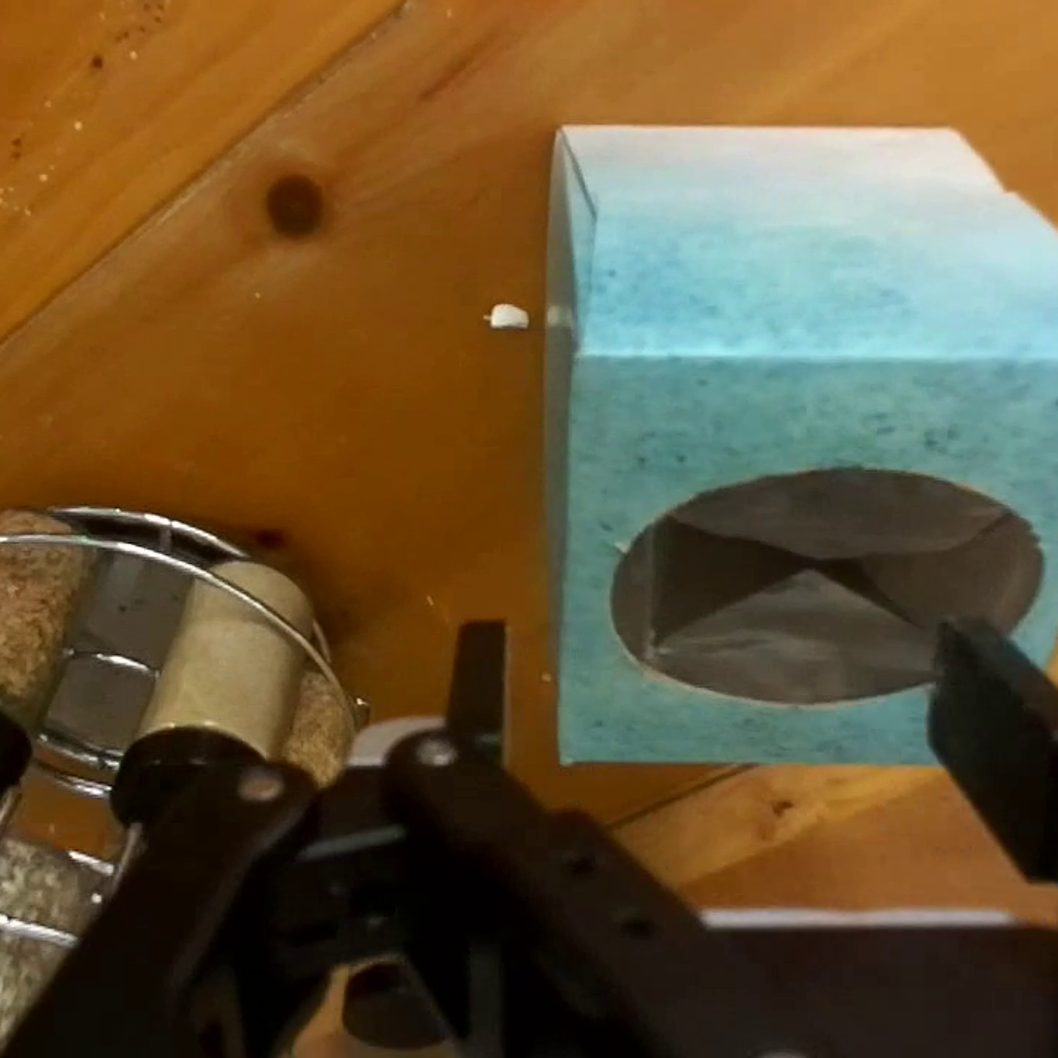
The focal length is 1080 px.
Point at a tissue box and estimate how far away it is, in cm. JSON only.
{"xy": [854, 369], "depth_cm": 18.3}
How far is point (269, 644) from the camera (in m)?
0.33
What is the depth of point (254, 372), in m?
0.34
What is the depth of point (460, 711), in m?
0.13
